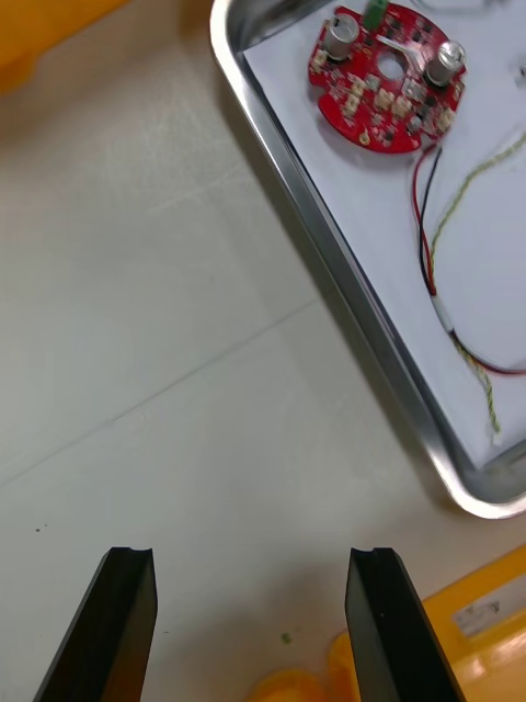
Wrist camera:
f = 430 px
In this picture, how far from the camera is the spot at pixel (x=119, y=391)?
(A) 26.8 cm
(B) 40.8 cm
A

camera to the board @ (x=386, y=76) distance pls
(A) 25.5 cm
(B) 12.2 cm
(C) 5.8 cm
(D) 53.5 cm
A

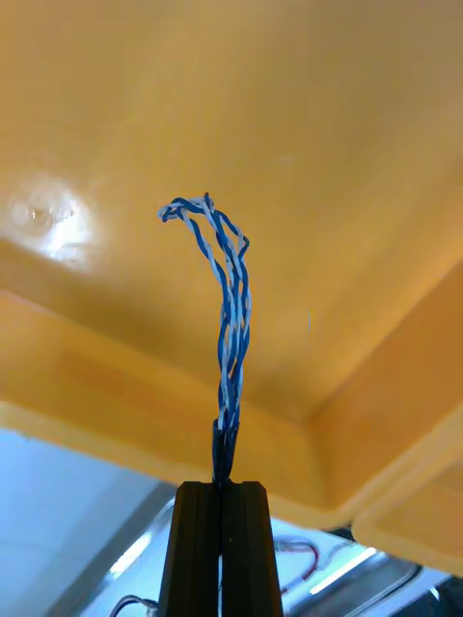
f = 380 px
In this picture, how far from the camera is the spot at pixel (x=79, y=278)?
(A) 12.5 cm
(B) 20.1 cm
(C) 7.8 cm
B

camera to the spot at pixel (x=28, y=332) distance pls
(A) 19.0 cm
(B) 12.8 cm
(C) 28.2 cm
A

